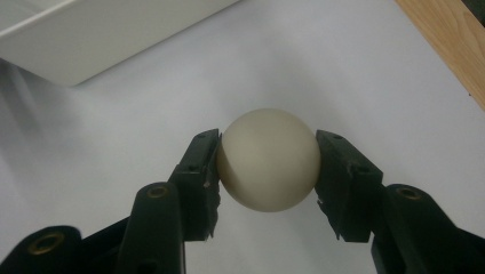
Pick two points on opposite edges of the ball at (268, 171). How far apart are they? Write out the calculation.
Physical span ≈ 4.0 cm
Endpoints: (268, 109), (268, 211)
Span in pixels = 211 − 109 = 102 px
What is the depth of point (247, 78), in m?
0.26
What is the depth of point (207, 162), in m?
0.08
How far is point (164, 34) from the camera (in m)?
0.25
